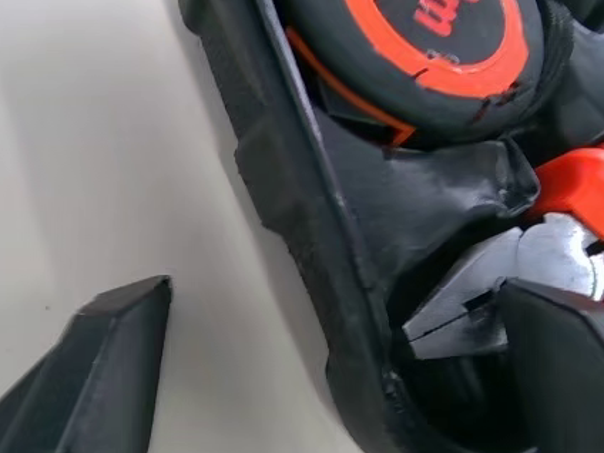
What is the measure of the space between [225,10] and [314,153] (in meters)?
0.028

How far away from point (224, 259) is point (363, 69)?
44mm

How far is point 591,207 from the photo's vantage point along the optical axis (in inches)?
4.38

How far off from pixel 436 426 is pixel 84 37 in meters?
0.101

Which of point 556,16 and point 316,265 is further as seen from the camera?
point 556,16

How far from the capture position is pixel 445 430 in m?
0.097

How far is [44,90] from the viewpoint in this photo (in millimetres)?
109

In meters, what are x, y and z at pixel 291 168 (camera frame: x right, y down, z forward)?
(-0.002, -0.009, 0.092)

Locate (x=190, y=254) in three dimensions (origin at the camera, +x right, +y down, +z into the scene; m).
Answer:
(-0.021, 0.005, 0.107)

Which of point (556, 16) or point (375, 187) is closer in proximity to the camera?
point (375, 187)

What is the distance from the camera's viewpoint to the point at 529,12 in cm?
11.4

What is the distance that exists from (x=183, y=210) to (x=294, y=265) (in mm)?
25

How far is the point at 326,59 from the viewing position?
0.095 meters

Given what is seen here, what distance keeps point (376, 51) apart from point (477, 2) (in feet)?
0.090

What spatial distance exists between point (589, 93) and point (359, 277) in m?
0.068

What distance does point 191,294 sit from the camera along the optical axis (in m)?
0.105

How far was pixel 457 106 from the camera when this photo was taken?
0.102m

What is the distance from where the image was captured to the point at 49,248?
0.100 metres

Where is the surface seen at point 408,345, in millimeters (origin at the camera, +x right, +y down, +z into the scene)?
(18, 21, 96)

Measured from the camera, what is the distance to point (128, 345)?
7.6 centimetres
